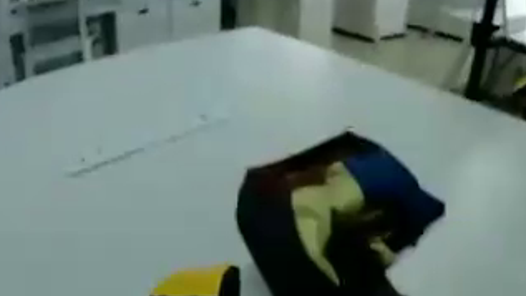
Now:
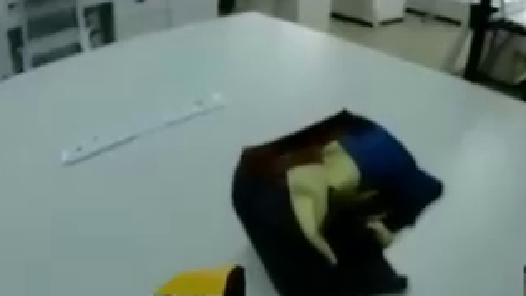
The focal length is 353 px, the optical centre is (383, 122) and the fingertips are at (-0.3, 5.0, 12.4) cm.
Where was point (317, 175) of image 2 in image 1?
[321, 196]
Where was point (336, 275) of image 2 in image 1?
[339, 295]
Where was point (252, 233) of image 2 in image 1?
[256, 253]
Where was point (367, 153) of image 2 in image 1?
[370, 175]
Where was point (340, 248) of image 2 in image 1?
[343, 269]
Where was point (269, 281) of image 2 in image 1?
out of view
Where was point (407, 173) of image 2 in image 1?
[409, 194]
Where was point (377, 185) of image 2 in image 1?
[380, 206]
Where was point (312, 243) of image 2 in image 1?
[316, 264]
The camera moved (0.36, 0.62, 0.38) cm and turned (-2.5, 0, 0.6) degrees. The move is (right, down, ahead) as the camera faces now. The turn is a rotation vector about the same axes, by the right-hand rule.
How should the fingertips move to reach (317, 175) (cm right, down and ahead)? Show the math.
Same point in image 1: (321, 196)
Lens distortion: small
With the camera's turn undone = (321, 196) rotated by (2.5, 0, -0.6) degrees = (322, 181)
Parallax in y = 181 - 175 = 6 px, too small to triangulate
Estimated depth ≈ 29.6 cm
Right of the camera = (x - centre x) × depth / focal length = (317 - 383) × 29.6 / 353 = -5.5 cm
Down from the camera = (y - centre y) × depth / focal length = (175 - 122) × 29.6 / 353 = 4.4 cm
From the fingertips = (right, down, depth) - fingertips = (-5.5, 4.4, 29.6) - (-0.3, 5.0, 12.4) = (-5.2, -0.6, 17.2) cm
Would closing now pinch that exact spot? no
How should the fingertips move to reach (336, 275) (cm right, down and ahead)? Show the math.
Same point in image 1: (339, 295)
Lens distortion: too large to triangulate
Estimated depth ≈ 25.5 cm
Right of the camera ≈ -3.7 cm
Down from the camera ≈ 11.9 cm
From the fingertips = (right, down, depth) - fingertips = (-3.7, 11.9, 25.5) - (-0.3, 5.0, 12.4) = (-3.4, 6.9, 13.1) cm
Would closing now pinch that exact spot? no
